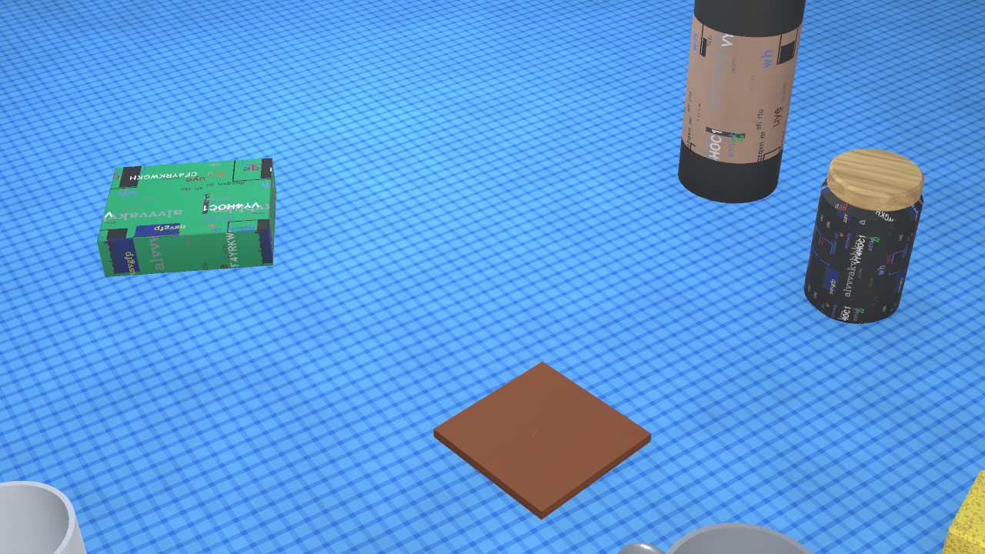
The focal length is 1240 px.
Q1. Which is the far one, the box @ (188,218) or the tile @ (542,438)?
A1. The box.

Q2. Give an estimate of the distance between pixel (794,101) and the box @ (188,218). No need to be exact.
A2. About 599 mm.

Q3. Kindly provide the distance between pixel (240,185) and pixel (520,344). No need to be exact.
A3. About 285 mm.

